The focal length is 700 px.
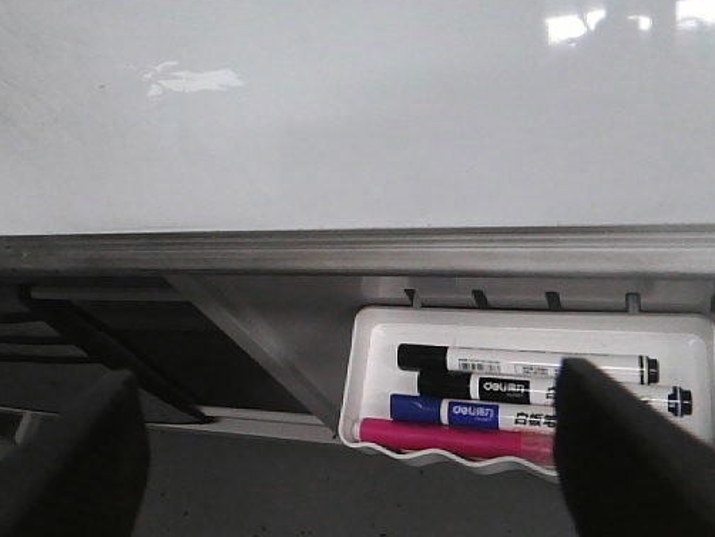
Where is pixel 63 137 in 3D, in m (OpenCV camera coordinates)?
(-0.138, -0.062, 0.324)

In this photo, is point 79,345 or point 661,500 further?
point 79,345

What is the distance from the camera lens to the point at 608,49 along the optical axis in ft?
0.749

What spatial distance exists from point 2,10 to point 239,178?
135 mm

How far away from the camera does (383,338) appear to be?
1.479 feet

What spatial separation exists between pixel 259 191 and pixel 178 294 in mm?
191

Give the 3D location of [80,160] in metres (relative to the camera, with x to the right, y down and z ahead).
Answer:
(-0.131, -0.051, 0.326)

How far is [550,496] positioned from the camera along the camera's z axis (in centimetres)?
102.1

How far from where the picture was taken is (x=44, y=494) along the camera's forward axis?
0.081 metres

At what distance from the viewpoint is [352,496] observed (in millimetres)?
1119

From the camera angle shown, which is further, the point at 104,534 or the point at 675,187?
the point at 675,187

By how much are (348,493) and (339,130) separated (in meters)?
0.942

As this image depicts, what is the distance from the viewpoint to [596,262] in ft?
0.835

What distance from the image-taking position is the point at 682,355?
1.243 ft

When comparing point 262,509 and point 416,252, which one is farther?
point 262,509

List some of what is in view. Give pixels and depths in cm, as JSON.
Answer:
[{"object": "black-capped marker", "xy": [526, 361], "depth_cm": 40.4}]

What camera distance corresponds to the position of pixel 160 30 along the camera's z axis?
285 mm

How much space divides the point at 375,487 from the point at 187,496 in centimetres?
33.8
